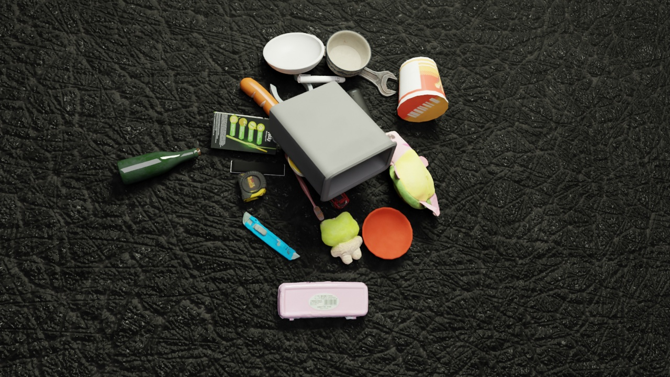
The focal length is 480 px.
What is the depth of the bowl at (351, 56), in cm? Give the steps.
Opposite edges: (347, 30), (347, 77)
Real size ≈ 11.9 cm
Apparent size = 77 - 30 = 47 px
Depth = focal length · real size / apparent size = 480 · 11.9 / 47 = 121.5 cm
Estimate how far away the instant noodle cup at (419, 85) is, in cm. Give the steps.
Opposite edges: (421, 56), (421, 122)
Real size ≈ 16.5 cm
Apparent size = 122 - 56 = 66 px
Depth = focal length · real size / apparent size = 480 · 16.5 / 66 = 120.0 cm
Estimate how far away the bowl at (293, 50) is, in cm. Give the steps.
Opposite edges: (262, 53), (324, 53)
Real size ≈ 15.3 cm
Apparent size = 324 - 262 = 62 px
Depth = focal length · real size / apparent size = 480 · 15.3 / 62 = 118.5 cm
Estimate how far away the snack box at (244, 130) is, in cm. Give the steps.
Opposite edges: (211, 138), (277, 145)
Real size ≈ 15.4 cm
Apparent size = √((277 - 211)² + (145 - 138)²) = 66 px
Depth = focal length · real size / apparent size = 480 · 15.4 / 66 = 112.0 cm
